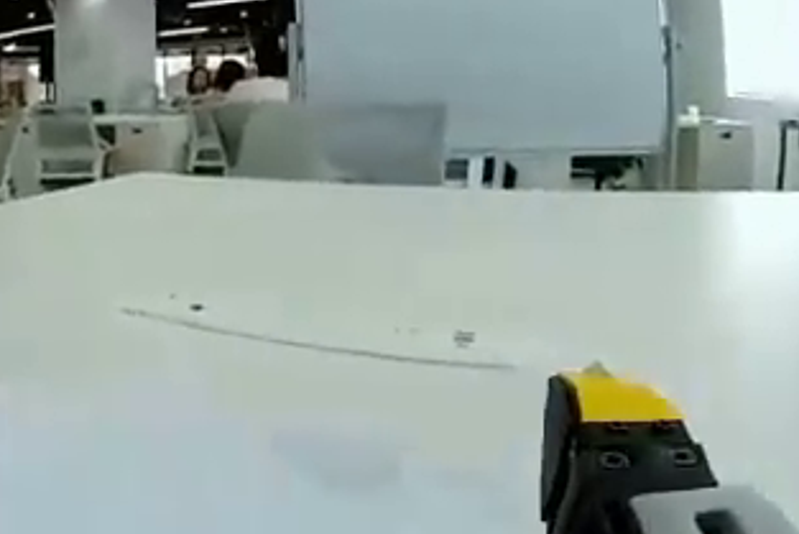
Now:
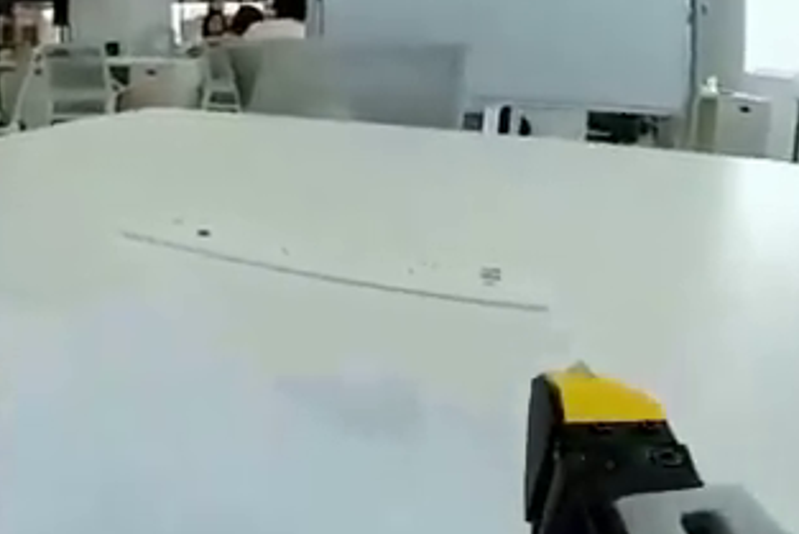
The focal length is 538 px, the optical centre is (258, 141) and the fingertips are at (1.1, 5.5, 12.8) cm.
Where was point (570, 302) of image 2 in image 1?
[557, 353]
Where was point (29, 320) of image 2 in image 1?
[30, 385]
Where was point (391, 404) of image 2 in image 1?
[381, 466]
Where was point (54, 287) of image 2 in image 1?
[60, 362]
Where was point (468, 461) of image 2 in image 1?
[453, 512]
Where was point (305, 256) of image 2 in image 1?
[295, 327]
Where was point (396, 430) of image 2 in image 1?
[385, 491]
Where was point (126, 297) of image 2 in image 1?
[127, 371]
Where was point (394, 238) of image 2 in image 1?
[381, 304]
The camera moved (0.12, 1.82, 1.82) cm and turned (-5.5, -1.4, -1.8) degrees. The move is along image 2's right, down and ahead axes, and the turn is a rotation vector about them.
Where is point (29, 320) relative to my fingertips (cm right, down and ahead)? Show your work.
In image 1: (30, 385)
Lens distortion: too large to triangulate
Estimated depth ≈ 25.1 cm
Right of the camera ≈ -11.9 cm
Down from the camera ≈ 9.3 cm
Offset = (right, down, depth) − fingertips = (-11.9, 9.3, 25.1) − (1.1, 5.5, 12.8) = (-13.0, 3.8, 12.3) cm
Between the fingers? no
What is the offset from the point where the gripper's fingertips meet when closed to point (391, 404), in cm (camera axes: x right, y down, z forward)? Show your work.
In image 1: (381, 466)
Lens distortion: too large to triangulate
Estimated depth ≈ 19.2 cm
Right of the camera ≈ 5.3 cm
Down from the camera ≈ 10.5 cm
Offset = (right, down, depth) − fingertips = (5.3, 10.5, 19.2) − (1.1, 5.5, 12.8) = (4.2, 5.0, 6.4) cm
Between the fingers? no
